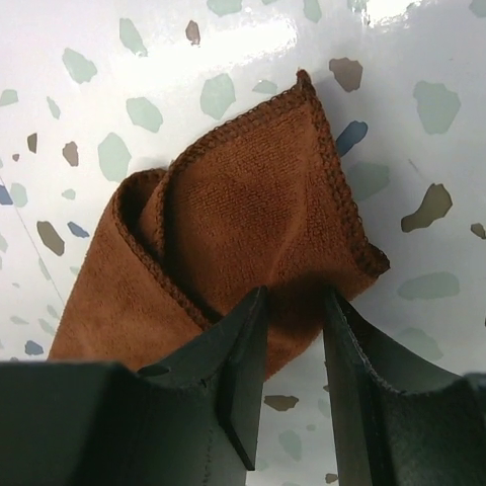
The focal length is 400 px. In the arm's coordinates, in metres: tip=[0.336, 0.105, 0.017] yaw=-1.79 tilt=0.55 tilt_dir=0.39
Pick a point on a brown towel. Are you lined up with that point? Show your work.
Brown towel: pixel (252, 210)
Where the gripper would land: (293, 297)
Error right in the image ≈ -0.017 m
Error up in the image ≈ 0.032 m
Image right, in the arm's axes = (cos(yaw), sin(yaw)) = (cos(-1.79), sin(-1.79)) = (-0.217, -0.976)
Image up, in the arm's axes = (-sin(yaw), cos(yaw)) = (0.976, -0.217)
Move = error right × image right + error up × image up = -0.017 × (-0.217, -0.976) + 0.032 × (0.976, -0.217) = (0.035, 0.010) m
Goal = tip + move = (0.336, 0.105) + (0.035, 0.010) = (0.371, 0.115) m
Distance to move = √(0.035² + 0.010²) = 0.036 m
Lined up (within 0.02 m)? 0.036 ≥ 0.02, so no
